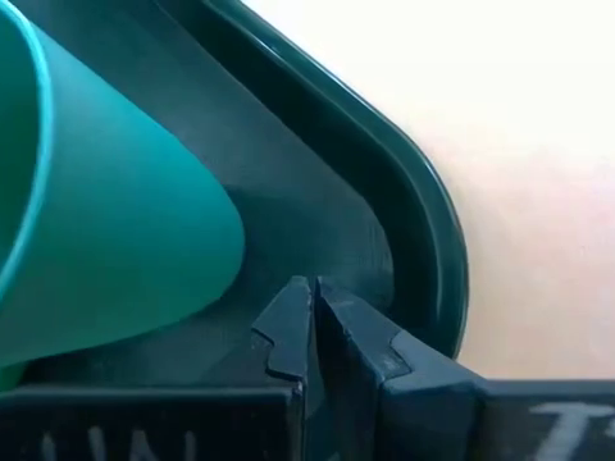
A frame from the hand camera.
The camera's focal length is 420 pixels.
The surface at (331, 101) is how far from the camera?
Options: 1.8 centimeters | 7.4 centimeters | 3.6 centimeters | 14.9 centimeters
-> 14.9 centimeters
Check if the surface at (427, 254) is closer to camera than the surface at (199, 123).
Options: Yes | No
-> Yes
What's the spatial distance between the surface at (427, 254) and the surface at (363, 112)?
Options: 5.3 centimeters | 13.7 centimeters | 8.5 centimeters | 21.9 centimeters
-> 5.3 centimeters
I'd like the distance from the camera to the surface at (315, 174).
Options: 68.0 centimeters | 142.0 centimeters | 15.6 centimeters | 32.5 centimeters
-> 15.6 centimeters
